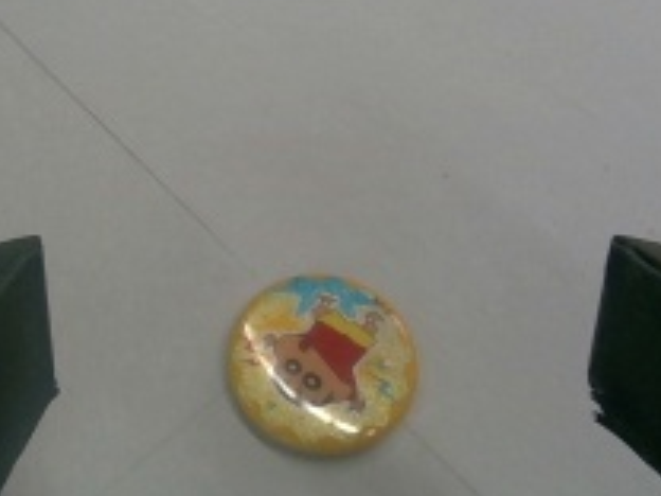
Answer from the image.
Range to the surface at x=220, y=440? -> 0.156 meters.
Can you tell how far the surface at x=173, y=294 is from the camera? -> 0.173 meters.
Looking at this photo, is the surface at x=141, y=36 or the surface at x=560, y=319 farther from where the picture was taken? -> The surface at x=141, y=36.
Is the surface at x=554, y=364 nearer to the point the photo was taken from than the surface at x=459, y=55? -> Yes.
